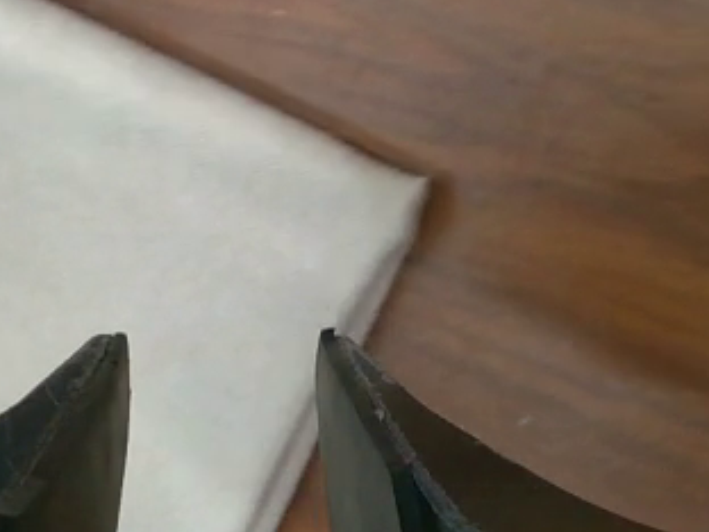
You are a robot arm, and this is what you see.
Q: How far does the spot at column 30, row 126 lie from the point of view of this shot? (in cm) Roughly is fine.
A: 27 centimeters
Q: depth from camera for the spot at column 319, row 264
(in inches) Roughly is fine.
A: 9 inches
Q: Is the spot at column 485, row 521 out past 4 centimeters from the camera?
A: yes
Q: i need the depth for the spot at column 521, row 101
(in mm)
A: 208 millimeters
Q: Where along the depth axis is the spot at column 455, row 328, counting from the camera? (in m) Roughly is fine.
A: 0.22 meters
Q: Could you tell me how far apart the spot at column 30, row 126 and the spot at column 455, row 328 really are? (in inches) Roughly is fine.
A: 6 inches
